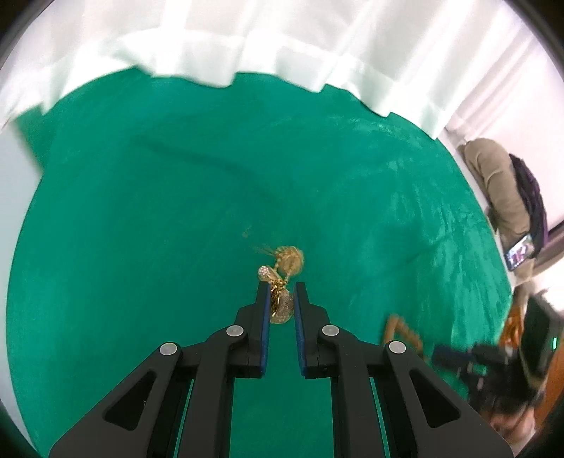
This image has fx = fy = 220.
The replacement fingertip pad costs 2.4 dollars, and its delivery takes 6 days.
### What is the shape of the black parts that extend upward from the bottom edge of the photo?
They are long, narrow and bar-like.

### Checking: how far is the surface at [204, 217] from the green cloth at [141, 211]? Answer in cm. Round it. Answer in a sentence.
The green cloth at [141, 211] lies at a distance from the surface at [204, 217] of about 6 cm.

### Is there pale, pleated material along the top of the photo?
Yes, there is.

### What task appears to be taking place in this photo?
A gripper appears to be handling a small, crinkled tan object over a flat surface.

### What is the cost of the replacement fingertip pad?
The replacement fingertip pad costs 2.4 dollars.

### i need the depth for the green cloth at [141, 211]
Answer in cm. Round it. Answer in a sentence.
The distance from the camera to the green cloth at [141, 211] comes out to 16 cm.

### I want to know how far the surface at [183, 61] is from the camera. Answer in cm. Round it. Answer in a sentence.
The surface at [183, 61] appears at a camera distance of 24 cm.

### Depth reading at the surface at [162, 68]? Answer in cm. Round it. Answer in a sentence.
The surface at [162, 68] lies at roughly 25 cm from the camera.

